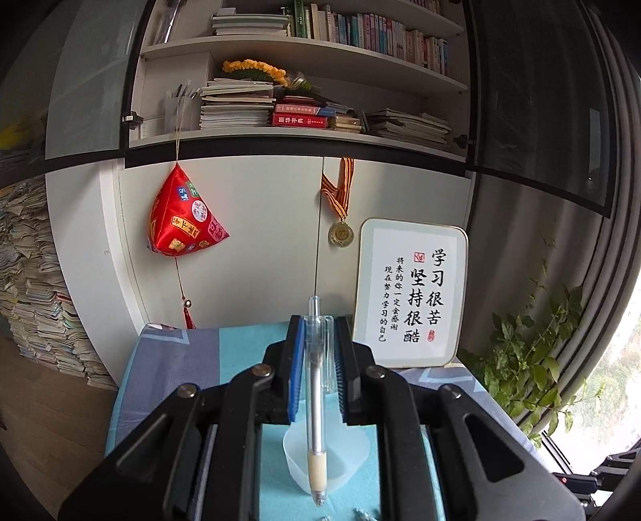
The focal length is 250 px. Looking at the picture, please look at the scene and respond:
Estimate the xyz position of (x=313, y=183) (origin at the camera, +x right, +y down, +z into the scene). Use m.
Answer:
(-0.020, -0.190, 0.579)

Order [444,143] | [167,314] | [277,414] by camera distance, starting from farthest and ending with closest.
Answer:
[444,143], [167,314], [277,414]

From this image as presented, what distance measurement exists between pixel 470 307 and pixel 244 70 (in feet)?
3.62

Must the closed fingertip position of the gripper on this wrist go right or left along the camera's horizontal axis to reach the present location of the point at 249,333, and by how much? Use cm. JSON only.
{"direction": "left", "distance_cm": 13.5}

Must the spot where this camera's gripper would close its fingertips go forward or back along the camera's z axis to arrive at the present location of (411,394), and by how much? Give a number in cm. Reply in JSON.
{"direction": "back", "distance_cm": 6.3}

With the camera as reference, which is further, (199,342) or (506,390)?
(506,390)

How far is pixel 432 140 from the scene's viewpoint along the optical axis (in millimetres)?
731

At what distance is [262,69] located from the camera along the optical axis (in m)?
0.50

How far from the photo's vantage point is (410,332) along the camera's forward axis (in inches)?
14.63

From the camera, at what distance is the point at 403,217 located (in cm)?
68.6

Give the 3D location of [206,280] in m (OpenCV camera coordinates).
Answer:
(-0.305, 0.051, 0.601)

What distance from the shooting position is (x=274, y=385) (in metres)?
0.08

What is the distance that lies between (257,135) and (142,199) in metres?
0.32

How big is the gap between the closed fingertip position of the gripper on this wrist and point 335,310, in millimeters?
639

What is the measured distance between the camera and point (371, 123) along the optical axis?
747 millimetres

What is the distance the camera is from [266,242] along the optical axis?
607 millimetres

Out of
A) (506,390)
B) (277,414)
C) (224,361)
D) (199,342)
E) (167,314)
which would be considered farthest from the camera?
(167,314)

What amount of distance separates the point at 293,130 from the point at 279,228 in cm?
24.5

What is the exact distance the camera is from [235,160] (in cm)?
50.3

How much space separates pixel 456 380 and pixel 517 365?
0.947 feet

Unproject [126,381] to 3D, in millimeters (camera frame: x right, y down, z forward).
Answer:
(-316, 193, 266)

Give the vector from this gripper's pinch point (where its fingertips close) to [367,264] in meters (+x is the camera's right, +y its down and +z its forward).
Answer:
(0.070, -0.031, 0.243)

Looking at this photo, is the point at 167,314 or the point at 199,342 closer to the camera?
the point at 199,342

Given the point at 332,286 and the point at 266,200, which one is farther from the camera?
the point at 332,286

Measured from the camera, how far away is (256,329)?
17.45 inches

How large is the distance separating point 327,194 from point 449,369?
464 millimetres

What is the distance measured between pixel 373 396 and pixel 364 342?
314mm
